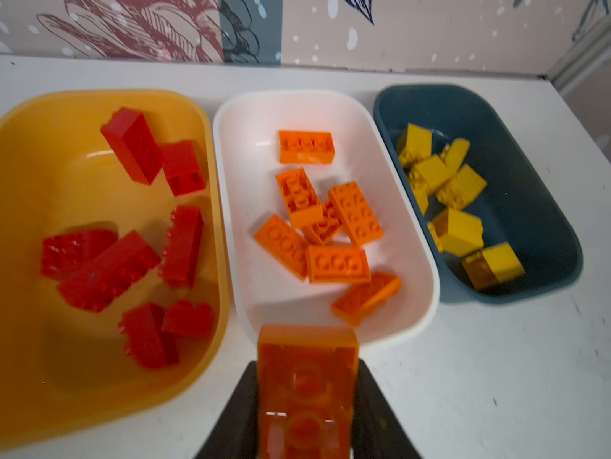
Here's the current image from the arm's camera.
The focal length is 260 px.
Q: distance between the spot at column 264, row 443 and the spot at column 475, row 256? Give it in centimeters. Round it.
Approximately 28 cm
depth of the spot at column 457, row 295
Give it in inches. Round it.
Approximately 9 in
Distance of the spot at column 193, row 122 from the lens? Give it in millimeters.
Approximately 253 mm
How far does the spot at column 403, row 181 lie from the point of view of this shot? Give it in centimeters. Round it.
Approximately 24 cm
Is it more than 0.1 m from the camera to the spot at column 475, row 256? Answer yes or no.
Yes
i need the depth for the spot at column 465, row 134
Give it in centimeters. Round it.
Approximately 35 cm
